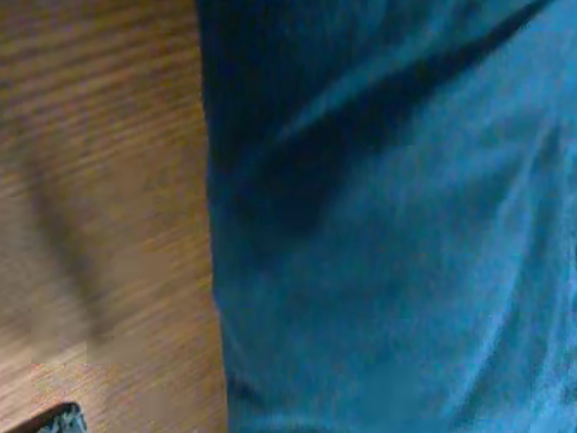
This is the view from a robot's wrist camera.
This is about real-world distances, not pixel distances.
From pixel x=115, y=32 to pixel x=70, y=227 it is 1.4 inches.
Pixel x=137, y=250 is more remote from the camera than pixel x=285, y=73 by 1.0 inches.
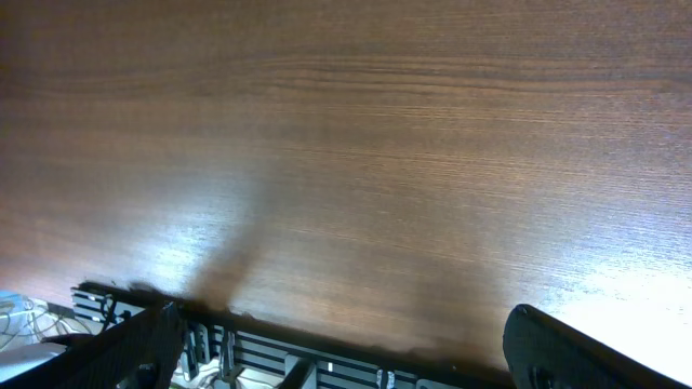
From pixel x=129, y=285 to pixel x=112, y=24 it is 15.9 inches.
Pixel x=291, y=191 is more remote from the camera than pixel x=544, y=297 by 3.0 inches.
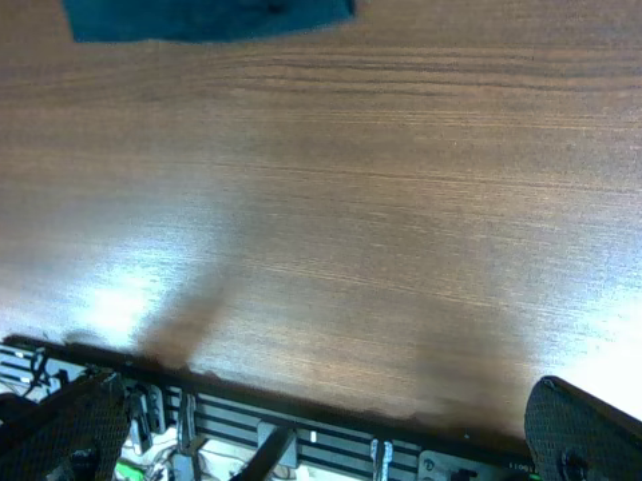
From pixel x=260, y=138 to pixel x=149, y=255 it is 7.9 inches.
Pixel x=149, y=255 is more remote from the camera than pixel x=332, y=27 by 5.2 inches.
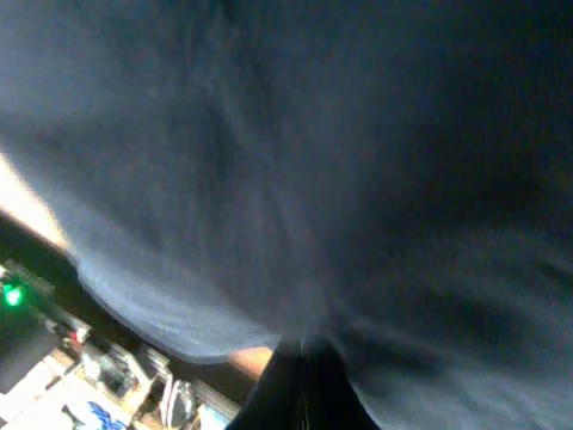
From pixel x=260, y=186 to pixel x=29, y=373 it is 11.1 inches.
